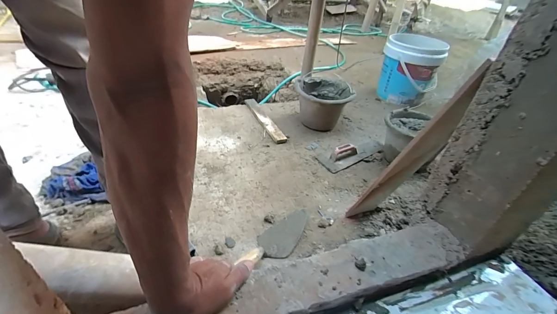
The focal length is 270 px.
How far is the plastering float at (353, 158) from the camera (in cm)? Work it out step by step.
Opposite edges: (323, 165), (379, 142)
Actual size: about 23.2 cm
Size in the image = sqrt((379 - 323)^2 + (165 - 142)^2) = 61 px
Distance from the camera = focal length * actual size / size in the image = 270 * 23.2 / 61 = 102.7 cm
